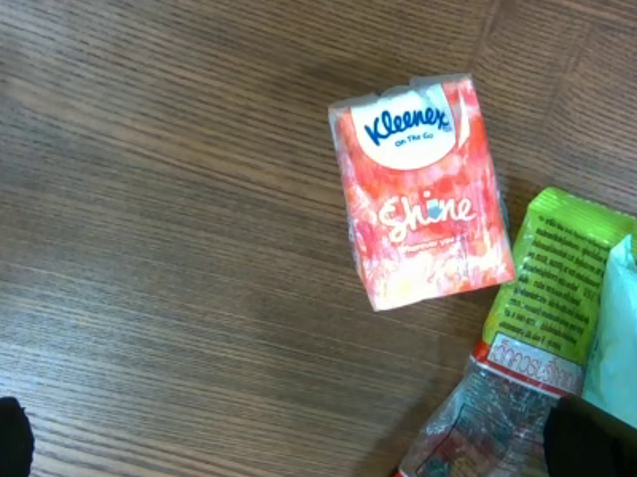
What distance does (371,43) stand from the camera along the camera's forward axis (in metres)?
0.199

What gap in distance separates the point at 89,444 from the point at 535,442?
0.191m

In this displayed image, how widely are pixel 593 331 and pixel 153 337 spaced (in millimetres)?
179

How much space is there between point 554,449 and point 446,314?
131 mm

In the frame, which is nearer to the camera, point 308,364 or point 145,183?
point 145,183

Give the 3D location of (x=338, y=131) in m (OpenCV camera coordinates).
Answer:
(0.006, -0.037, 0.177)

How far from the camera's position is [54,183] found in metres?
0.200

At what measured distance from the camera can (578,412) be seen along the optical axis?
0.088 metres

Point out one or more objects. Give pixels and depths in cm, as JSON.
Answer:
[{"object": "tissue pack", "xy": [421, 191], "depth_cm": 17.8}]

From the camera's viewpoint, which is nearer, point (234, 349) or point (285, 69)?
point (285, 69)

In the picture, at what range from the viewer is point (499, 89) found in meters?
0.206

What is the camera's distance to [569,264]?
0.678 feet

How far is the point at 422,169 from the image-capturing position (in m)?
0.177

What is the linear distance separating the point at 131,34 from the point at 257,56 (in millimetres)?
48

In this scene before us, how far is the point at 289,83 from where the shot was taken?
0.654 feet

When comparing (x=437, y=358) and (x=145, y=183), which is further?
(x=437, y=358)

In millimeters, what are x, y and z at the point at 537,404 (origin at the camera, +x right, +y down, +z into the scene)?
(87, 67, 210)

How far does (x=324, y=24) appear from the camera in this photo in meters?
0.196
